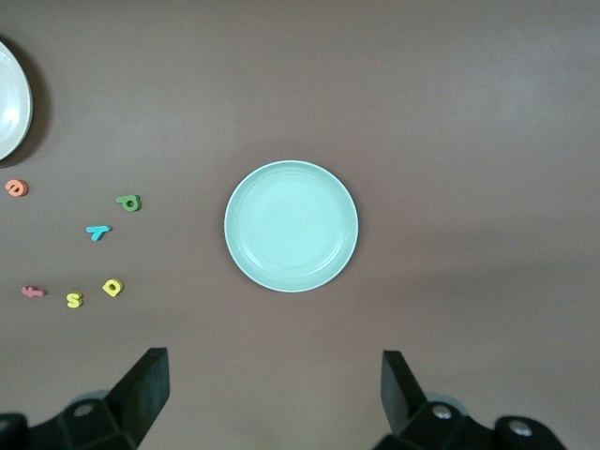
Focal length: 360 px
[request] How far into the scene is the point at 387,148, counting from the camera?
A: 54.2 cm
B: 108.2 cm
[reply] A
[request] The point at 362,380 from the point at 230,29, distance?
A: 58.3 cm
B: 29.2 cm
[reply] A
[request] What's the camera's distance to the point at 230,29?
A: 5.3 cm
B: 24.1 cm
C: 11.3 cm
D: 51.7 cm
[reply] D
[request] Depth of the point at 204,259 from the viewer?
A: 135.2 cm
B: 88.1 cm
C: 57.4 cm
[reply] C
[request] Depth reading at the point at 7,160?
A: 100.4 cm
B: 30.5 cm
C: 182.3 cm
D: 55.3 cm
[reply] D
